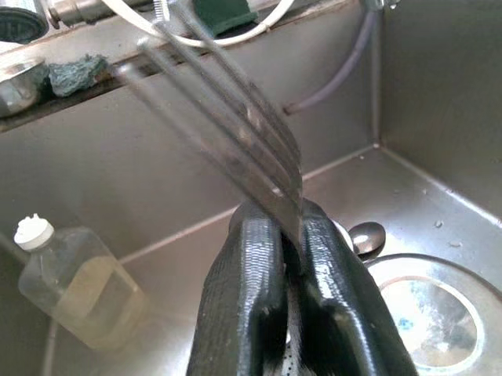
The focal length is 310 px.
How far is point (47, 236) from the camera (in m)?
0.265
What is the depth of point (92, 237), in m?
0.306
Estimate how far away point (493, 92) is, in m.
0.278
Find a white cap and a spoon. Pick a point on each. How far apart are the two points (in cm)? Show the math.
White cap: pixel (34, 233), depth ≈ 25.7 cm
Spoon: pixel (367, 235), depth ≈ 36.0 cm
Difference across the image ≈ 31.7 cm
Depth difference = 36.0 − 25.7 = 10.3 cm
Straight-line distance = √(difference across the image² + depth difference²) = √(31.7² + 10.3²) = 33.3 cm
